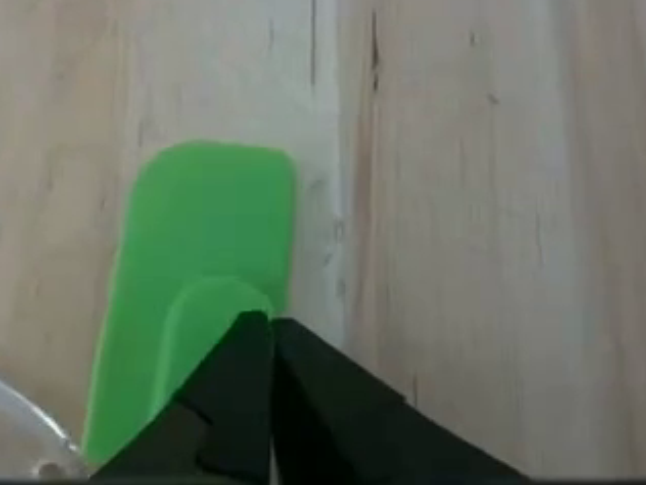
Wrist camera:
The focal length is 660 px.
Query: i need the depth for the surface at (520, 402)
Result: About 12.2 centimeters
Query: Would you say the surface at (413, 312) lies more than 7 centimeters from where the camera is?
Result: Yes
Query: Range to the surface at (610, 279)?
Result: About 13.1 centimeters
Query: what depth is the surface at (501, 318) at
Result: About 12.5 centimeters
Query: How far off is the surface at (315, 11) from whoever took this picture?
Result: About 13.9 centimeters
